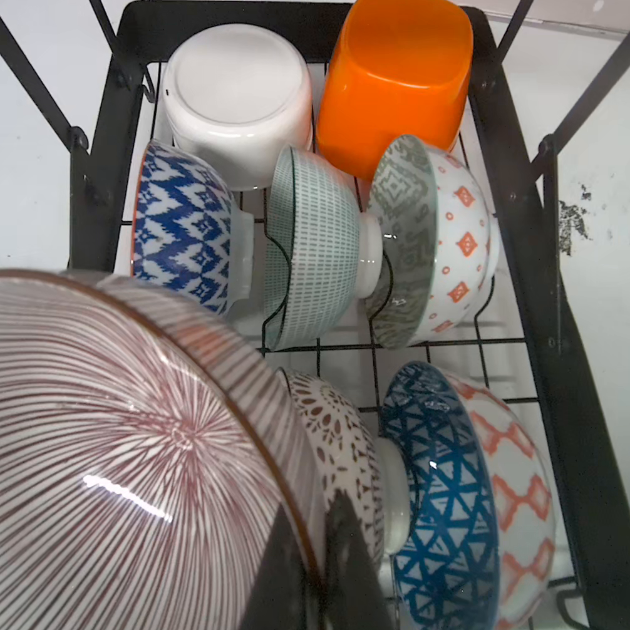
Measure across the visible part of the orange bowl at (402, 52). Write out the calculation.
Physical size ≈ 8.9 cm
Edge pixels: (328, 71), (465, 102)
Apparent size = √((465 - 328)² + (102 - 71)²) = 140 px
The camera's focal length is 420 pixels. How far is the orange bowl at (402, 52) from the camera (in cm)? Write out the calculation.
Depth = focal length × physical size / apparent size = 420 × 8.9 / 140 = 26.7 cm
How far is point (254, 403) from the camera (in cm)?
7.7
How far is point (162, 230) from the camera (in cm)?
20.2
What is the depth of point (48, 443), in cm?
12.3
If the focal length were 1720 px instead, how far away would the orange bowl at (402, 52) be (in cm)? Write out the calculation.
Depth = focal length × physical size / apparent size = 1720 × 8.9 / 140 = 109.3 cm
